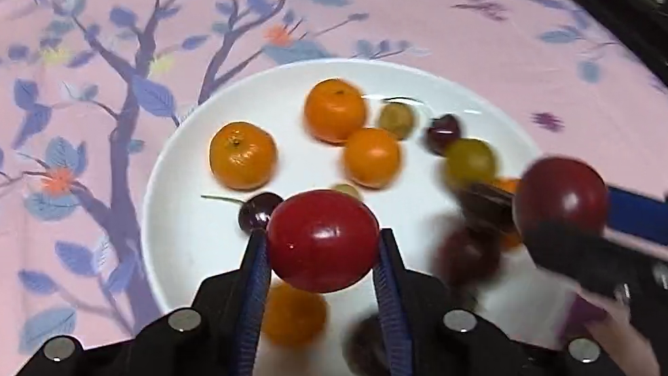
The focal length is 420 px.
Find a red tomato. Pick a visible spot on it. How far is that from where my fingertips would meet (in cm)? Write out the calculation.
Where the fingertips would meet: at (319, 248), depth ≈ 13.1 cm
Red tomato: at (324, 249), depth ≈ 11.6 cm
Forward = object depth - fingertip depth = 11.6 - 13.1 = -1.5 cm
Right of the fingertips ≈ 0.1 cm
Down from the fingertips ≈ -0.4 cm
Straight-line distance = sqrt(forward^2 + right^2 + down^2) = sqrt((-1.5)^2 + 0.1^2 + (-0.4)^2) = 1.6 cm
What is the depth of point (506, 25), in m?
0.44
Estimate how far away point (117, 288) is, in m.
0.21
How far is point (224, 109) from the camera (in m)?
0.28
